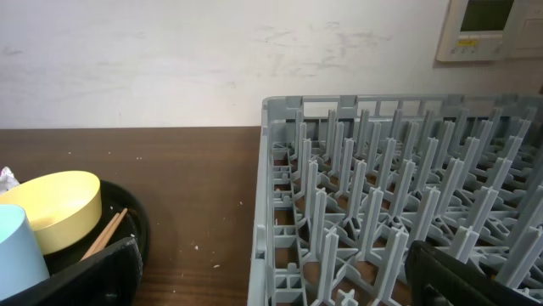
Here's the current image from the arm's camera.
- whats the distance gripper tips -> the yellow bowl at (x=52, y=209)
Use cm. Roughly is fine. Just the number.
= 40
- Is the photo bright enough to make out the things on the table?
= Yes, the scene is lit well enough to see the objects on the table clearly.
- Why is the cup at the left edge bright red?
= It isn't red; it's light blue.
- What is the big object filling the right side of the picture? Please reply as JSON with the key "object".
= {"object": "grey plastic dish rack with upright pegs"}
